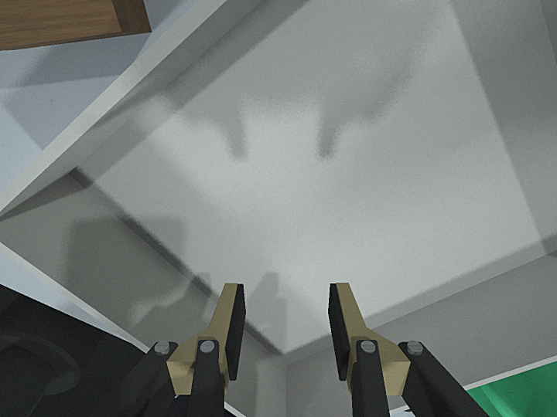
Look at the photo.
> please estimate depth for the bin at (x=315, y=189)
196 mm
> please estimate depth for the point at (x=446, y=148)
181 mm
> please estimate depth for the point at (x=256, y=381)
241 mm
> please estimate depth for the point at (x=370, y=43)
155 mm
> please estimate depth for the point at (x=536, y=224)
206 mm
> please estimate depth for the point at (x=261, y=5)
148 mm
